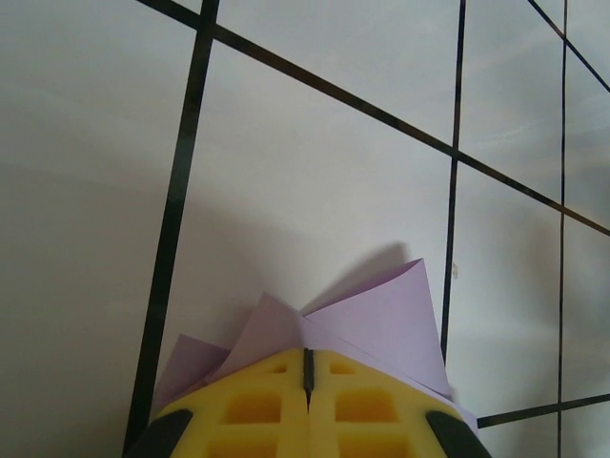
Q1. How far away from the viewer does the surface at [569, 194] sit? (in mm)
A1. Approximately 206 millimeters.

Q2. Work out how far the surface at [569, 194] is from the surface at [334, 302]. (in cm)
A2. I get 17.6 centimeters.

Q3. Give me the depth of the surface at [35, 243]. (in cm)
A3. The surface at [35, 243] sits about 6.6 centimeters away.

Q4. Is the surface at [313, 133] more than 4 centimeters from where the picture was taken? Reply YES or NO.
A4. YES

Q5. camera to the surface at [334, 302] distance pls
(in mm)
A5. Around 105 millimeters.

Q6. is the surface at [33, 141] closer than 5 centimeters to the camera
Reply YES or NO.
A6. NO

